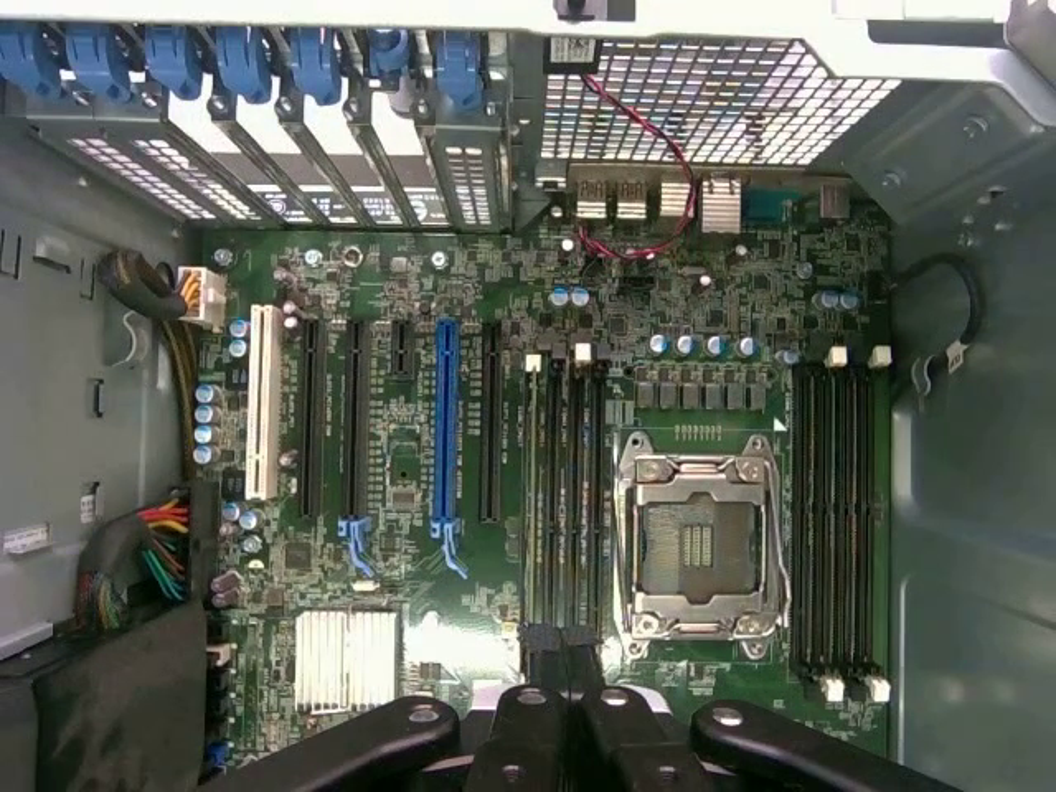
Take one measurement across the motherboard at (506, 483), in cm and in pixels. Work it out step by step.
Real size ≈ 30.9 cm
Edges: (222, 489), (888, 477)
Size in pixels = √((888 − 222)² + (489 − 477)²) = 666 px
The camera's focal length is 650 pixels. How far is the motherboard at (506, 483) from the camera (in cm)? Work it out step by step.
Depth = focal length × real size ÷ size in pixels = 650 × 30.9 ÷ 666 = 30.2 cm
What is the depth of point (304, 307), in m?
0.302
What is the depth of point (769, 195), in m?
0.294
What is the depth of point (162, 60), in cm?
18.0
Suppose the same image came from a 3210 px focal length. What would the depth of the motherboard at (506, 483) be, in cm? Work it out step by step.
Depth = focal length × real size ÷ size in pixels = 3210 × 30.9 ÷ 666 = 148.9 cm
